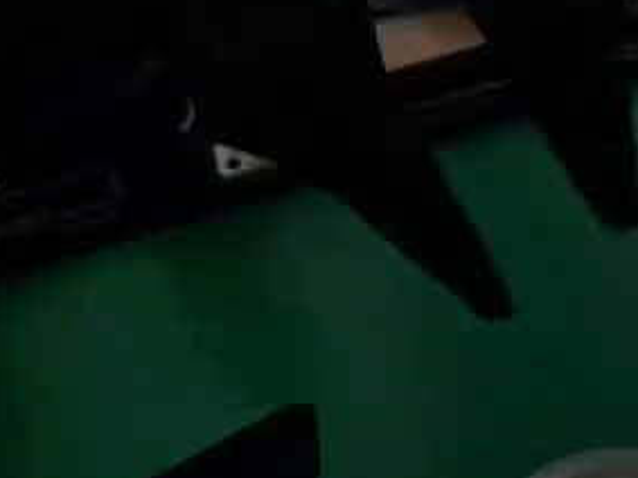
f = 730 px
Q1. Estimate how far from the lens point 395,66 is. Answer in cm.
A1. ~56 centimeters.

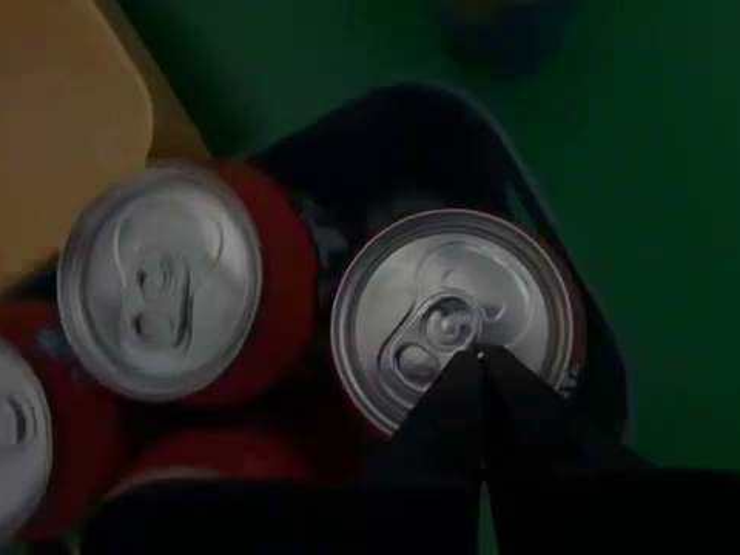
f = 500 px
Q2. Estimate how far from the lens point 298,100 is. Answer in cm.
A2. ~24 centimeters.

